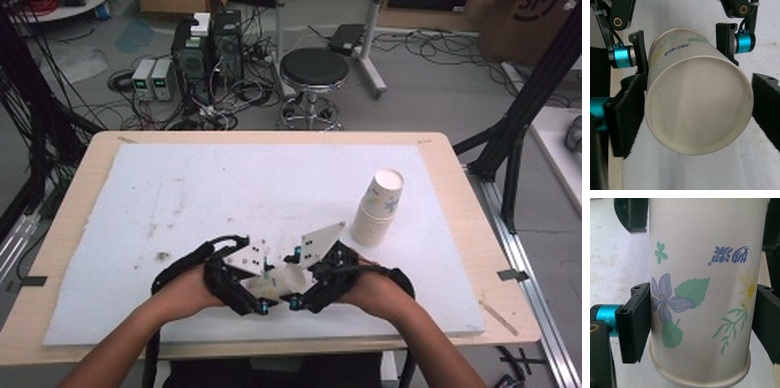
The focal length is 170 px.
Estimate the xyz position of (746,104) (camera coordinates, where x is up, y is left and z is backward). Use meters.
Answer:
(-0.005, -0.030, -0.084)

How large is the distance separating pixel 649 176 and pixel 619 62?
109mm

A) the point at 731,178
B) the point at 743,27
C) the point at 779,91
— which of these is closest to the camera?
the point at 779,91

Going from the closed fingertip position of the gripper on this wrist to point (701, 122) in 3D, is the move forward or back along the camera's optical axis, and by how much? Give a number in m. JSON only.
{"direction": "back", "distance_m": 0.025}

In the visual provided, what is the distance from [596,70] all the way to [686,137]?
283 mm

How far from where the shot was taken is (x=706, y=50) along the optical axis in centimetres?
8.2

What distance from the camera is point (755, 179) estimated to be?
0.172 meters

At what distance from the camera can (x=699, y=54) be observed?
0.078m

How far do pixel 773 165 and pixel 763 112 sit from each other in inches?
4.84

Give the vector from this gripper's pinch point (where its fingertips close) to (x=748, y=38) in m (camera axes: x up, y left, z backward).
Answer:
(0.052, -0.043, -0.025)

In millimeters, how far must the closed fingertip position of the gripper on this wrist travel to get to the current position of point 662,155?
86

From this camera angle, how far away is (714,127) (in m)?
0.089

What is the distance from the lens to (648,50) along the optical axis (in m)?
0.221

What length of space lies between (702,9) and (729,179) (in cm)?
23.2

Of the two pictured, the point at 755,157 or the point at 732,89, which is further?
the point at 755,157

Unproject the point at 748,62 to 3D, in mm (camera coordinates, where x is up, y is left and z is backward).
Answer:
(44, -84, -228)

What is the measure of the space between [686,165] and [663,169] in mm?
22

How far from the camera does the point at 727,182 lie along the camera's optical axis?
16.8 cm

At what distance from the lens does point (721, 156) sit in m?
0.177

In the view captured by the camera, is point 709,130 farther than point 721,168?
No

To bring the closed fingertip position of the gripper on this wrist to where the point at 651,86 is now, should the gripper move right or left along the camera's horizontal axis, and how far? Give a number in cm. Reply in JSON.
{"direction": "left", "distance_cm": 2.3}

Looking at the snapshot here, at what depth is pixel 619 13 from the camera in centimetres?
10.8

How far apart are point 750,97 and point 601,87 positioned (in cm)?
28.5

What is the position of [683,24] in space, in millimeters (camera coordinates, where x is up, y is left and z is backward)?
(101, 2, -245)

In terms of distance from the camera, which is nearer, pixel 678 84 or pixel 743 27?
pixel 678 84

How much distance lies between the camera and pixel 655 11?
0.250 metres

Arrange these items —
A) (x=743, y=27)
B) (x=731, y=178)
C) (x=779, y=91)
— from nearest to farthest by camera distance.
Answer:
(x=779, y=91) → (x=743, y=27) → (x=731, y=178)
